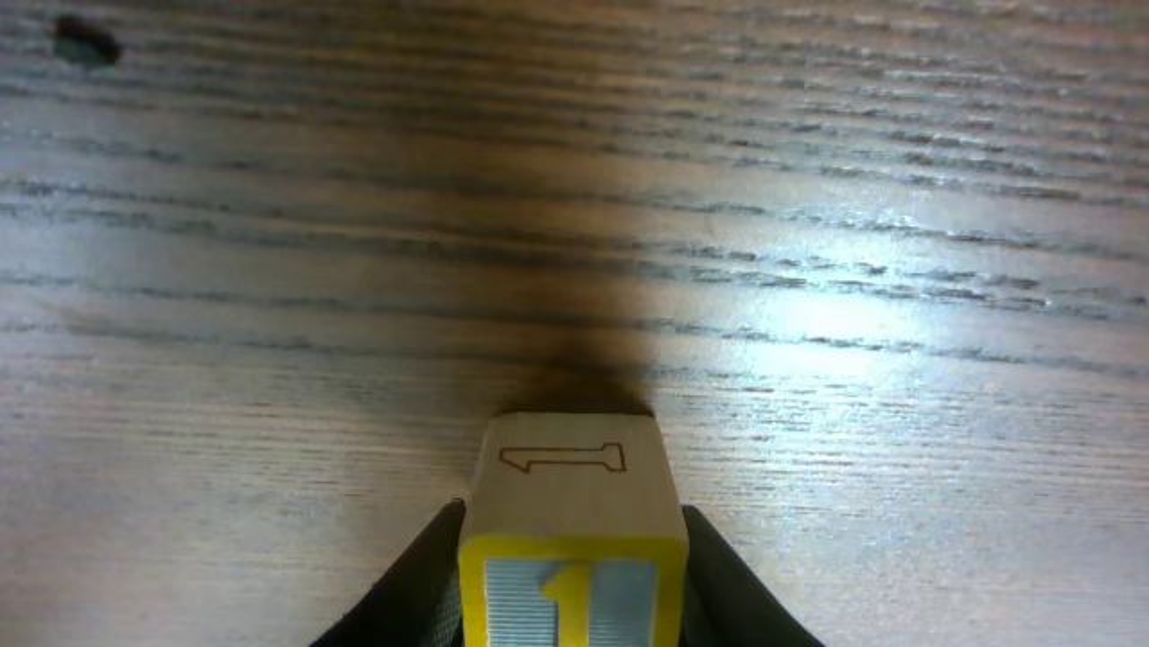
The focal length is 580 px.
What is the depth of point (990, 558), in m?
0.132
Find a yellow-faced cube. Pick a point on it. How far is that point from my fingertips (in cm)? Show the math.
Where the fingertips would meet: pixel (568, 536), depth ~ 9.5 cm
Yellow-faced cube: pixel (571, 541), depth ~ 7.3 cm
Ahead = object depth - fingertip depth = 7.3 - 9.5 = -2.2 cm
Right of the fingertips ~ 0.1 cm
Down from the fingertips ~ -0.7 cm
Distance = sqrt(ahead**2 + right**2 + down**2) = sqrt((-2.2)**2 + 0.1**2 + (-0.7)**2) = 2.3 cm
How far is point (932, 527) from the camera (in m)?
0.124
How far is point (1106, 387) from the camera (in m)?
0.098
